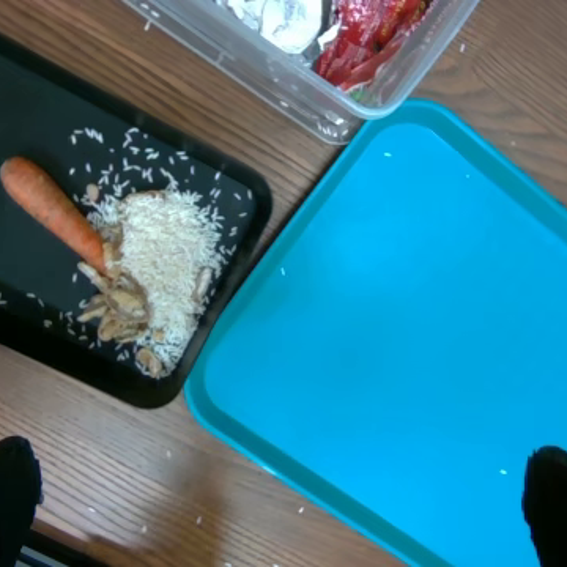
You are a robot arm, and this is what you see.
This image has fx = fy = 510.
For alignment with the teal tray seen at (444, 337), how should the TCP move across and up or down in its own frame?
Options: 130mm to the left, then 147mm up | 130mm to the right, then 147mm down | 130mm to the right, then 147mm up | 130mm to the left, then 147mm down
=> 130mm to the right, then 147mm down
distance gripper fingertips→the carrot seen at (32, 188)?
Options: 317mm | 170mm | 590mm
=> 317mm
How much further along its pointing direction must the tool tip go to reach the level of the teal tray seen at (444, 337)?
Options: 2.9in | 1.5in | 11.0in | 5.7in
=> 11.0in
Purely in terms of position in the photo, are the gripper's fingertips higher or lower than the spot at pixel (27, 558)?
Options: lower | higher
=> higher
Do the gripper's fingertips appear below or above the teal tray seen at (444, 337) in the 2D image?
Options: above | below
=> below
